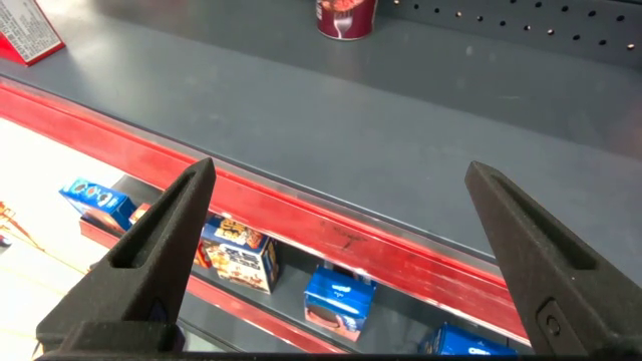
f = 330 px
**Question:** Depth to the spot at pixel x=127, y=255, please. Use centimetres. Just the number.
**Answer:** 8.2

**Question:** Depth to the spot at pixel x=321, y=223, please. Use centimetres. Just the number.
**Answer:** 25.9

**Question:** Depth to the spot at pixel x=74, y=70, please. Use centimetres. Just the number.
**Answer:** 34.4

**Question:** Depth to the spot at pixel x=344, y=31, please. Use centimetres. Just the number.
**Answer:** 38.9

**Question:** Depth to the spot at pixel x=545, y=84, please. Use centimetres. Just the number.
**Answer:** 36.5

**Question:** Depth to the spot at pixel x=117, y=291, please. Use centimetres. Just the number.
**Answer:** 7.0

